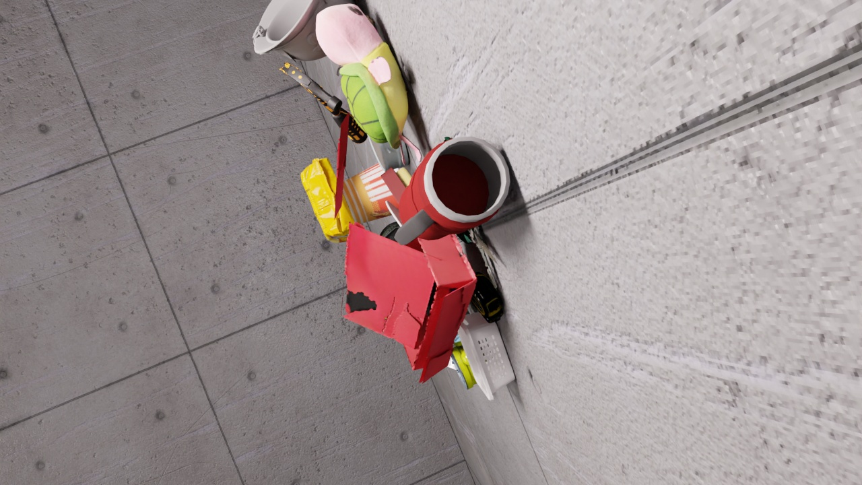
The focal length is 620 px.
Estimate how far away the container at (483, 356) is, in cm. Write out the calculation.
Endpoints: (466, 314), (495, 392)
Physical size: about 12.8 cm
Size in the image = sqrt((495 - 466)^2 + (392 - 314)^2) = 83 px
Distance from the camera = focal length * physical size / size in the image = 620 * 12.8 / 83 = 95.6 cm
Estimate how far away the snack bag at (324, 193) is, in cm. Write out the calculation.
Endpoints: (312, 160), (345, 241)
Physical size: about 18.1 cm
Size in the image = sqrt((345 - 312)^2 + (241 - 160)^2) = 87 px
Distance from the camera = focal length * physical size / size in the image = 620 * 18.1 / 87 = 129.0 cm
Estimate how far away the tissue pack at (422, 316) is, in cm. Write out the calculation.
Endpoints: (374, 330), (473, 275)
Physical size: about 20.8 cm
Size in the image = sqrt((473 - 374)^2 + (330 - 275)^2) = 113 px
Distance from the camera = focal length * physical size / size in the image = 620 * 20.8 / 113 = 114.1 cm
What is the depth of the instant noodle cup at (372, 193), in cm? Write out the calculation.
Endpoints: (340, 211), (390, 191)
Physical size: about 11.3 cm
Size in the image = sqrt((390 - 340)^2 + (211 - 191)^2) = 54 px
Distance from the camera = focal length * physical size / size in the image = 620 * 11.3 / 54 = 129.7 cm
